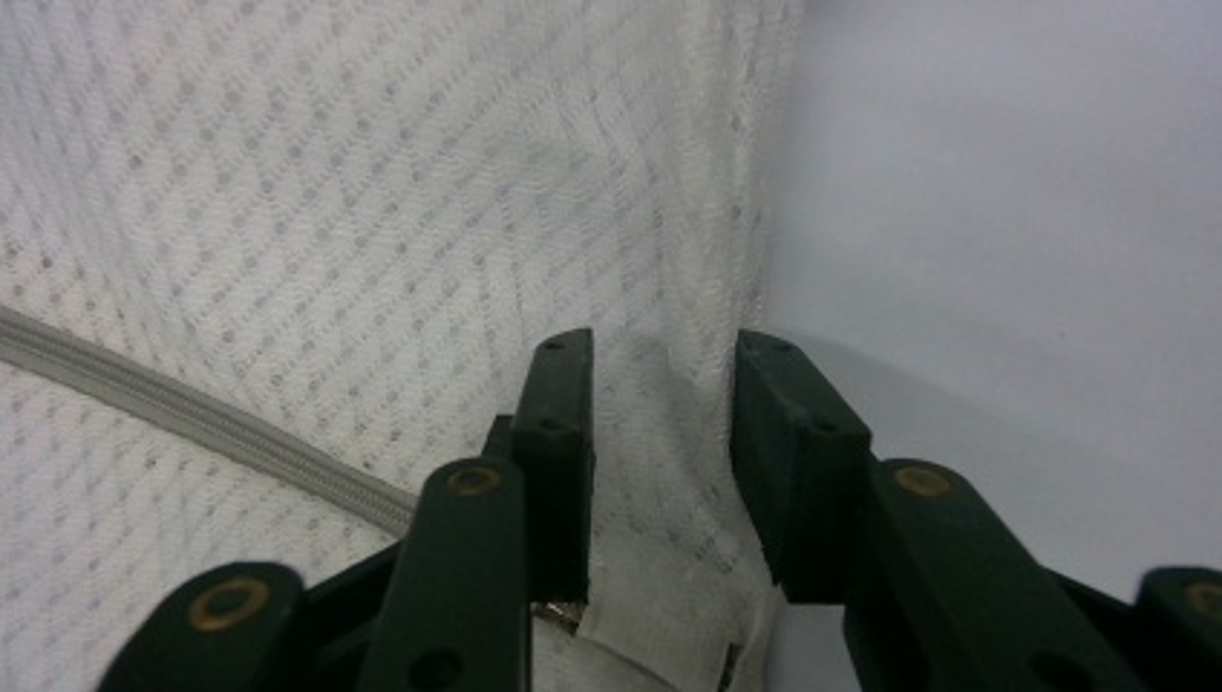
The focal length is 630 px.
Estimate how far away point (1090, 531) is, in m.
0.12
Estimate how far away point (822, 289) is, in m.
0.12
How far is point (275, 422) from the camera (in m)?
0.14
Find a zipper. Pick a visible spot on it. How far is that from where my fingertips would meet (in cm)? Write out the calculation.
Where the fingertips would meet: at (659, 393), depth ≈ 11.2 cm
Zipper: at (174, 413), depth ≈ 14.1 cm
Ahead = object depth − fingertip depth = 14.1 − 11.2 = 2.9 cm
Right of the fingertips ≈ -10.8 cm
Down from the fingertips ≈ 0.7 cm
Total distance = √(ahead² + right² + down²) = √(2.9² + (-10.8)² + 0.7²) = 11.2 cm
